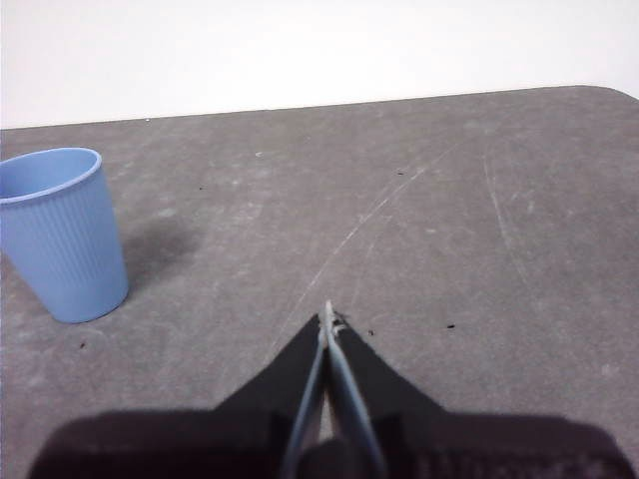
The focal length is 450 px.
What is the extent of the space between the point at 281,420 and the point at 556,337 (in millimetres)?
263

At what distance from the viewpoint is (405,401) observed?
82 mm

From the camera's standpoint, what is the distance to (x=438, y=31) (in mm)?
665

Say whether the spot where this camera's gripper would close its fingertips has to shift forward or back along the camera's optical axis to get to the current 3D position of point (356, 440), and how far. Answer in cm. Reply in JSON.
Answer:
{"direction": "back", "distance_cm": 4.9}

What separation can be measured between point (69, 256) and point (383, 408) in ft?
0.90

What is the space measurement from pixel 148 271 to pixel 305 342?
0.30m

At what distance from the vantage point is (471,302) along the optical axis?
1.021ft

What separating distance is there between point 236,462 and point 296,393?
1.27 inches

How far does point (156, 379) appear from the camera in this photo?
0.27 m

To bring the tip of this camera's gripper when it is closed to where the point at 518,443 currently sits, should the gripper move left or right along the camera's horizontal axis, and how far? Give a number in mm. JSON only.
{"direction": "right", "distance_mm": 23}

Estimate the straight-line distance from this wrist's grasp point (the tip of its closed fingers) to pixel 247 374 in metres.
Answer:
0.16

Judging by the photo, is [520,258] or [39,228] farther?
[520,258]

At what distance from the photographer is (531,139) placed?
21.41 inches

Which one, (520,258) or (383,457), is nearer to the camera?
(383,457)

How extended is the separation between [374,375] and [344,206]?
0.35 metres

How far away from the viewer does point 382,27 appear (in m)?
0.66

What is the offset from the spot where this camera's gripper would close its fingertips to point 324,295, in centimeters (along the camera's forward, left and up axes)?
(19.5, 0.2, -1.7)

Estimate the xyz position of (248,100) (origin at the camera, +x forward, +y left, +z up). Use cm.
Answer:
(71.5, 12.6, 21.9)

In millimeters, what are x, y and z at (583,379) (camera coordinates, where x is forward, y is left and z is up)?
(253, -143, -79)

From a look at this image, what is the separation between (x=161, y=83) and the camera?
699mm

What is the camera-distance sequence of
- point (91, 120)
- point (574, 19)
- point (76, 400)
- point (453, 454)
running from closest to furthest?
point (453, 454) < point (76, 400) < point (574, 19) < point (91, 120)

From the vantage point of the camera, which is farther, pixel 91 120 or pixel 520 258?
pixel 91 120

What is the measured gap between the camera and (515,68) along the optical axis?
69.4 cm

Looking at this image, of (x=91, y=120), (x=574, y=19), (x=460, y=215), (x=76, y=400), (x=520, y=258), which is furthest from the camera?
(x=91, y=120)

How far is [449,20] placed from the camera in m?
0.66

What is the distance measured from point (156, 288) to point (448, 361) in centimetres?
22.3

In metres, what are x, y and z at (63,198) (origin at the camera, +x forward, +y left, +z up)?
(0.272, 0.159, 0.024)
